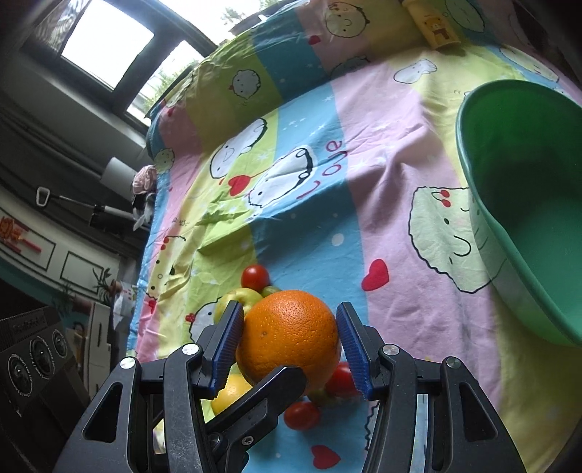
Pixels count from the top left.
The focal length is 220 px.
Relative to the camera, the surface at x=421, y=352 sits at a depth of 11 centimeters.
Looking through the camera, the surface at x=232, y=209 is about 31 centimeters away.
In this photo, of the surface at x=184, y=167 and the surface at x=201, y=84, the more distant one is the surface at x=184, y=167.
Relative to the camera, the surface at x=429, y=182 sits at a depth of 15 centimeters.
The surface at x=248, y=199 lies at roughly 29 centimeters from the camera.
